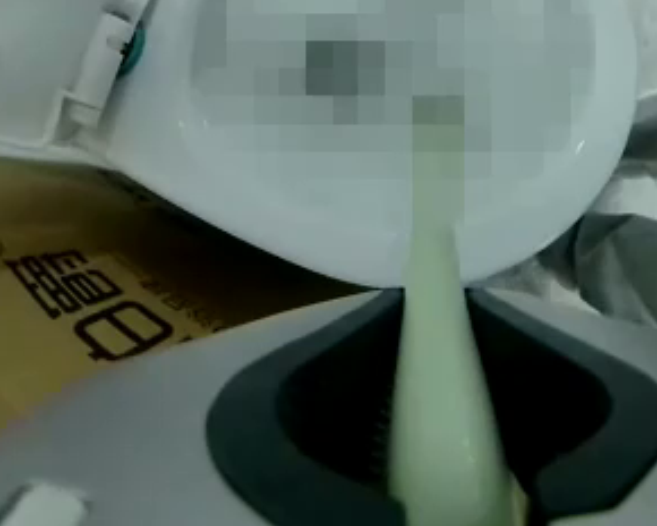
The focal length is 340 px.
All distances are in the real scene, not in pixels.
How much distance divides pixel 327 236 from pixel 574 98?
0.195 meters

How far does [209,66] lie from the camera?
0.263m

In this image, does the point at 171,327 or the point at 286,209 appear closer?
the point at 286,209

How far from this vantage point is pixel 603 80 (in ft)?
0.513

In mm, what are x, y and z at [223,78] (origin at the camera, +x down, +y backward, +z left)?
(-146, -264, 96)

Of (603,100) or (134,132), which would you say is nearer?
(603,100)

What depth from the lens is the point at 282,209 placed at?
0.244 meters

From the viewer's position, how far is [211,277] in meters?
0.372

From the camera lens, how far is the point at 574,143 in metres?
0.176

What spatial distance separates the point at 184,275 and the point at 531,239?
0.312 m

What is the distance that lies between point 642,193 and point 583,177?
472mm

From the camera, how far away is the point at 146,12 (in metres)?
0.237

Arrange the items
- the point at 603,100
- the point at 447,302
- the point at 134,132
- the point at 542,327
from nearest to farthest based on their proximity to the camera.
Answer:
the point at 542,327
the point at 447,302
the point at 603,100
the point at 134,132

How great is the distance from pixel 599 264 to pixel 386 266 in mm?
324

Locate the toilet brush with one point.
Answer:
(456, 463)

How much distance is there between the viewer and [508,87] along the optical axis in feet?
0.633

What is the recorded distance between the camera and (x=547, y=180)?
18.8 cm

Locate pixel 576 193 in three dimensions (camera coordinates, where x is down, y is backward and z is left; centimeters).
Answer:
(-3.5, -18.2, -15.8)
